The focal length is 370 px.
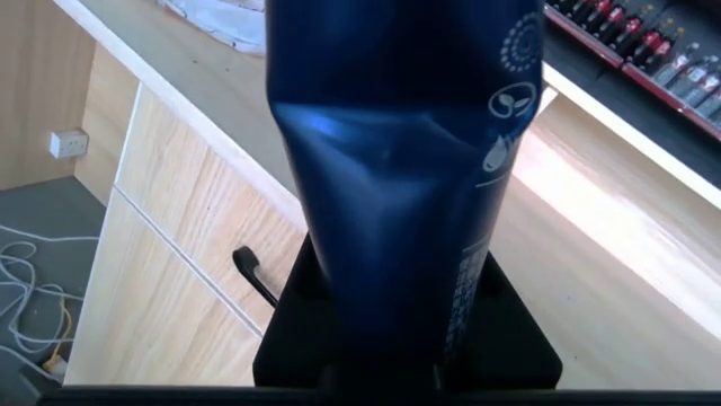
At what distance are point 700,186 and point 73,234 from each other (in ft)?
4.971

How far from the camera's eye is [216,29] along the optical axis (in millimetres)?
421

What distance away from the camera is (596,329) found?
0.422 m

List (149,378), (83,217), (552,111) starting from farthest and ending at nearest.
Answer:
(83,217), (552,111), (149,378)

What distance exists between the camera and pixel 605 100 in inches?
18.50

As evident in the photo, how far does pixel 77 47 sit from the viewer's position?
102.9cm

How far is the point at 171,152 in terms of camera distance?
31.7cm

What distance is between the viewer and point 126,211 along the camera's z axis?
0.370 metres

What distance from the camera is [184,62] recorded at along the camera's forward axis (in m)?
0.350

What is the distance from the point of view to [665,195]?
1.731 ft

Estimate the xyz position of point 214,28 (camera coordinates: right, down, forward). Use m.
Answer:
(-0.166, -0.197, 0.419)

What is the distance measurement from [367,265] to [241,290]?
0.974ft

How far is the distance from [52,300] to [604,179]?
1349 millimetres

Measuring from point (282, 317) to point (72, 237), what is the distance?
141.4cm

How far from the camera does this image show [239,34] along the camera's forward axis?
0.441 m

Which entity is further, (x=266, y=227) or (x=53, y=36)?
(x=53, y=36)

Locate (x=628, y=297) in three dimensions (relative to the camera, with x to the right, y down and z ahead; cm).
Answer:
(38.7, 13.9, 52.9)

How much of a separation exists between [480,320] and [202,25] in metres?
0.453

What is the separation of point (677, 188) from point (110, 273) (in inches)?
29.20

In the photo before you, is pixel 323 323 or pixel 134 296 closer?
pixel 323 323

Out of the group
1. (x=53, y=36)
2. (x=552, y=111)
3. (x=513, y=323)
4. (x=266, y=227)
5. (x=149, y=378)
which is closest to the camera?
(x=513, y=323)

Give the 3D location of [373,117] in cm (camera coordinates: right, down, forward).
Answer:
(0.2, -1.1, 4.8)

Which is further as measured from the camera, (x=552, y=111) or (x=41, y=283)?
(x=41, y=283)
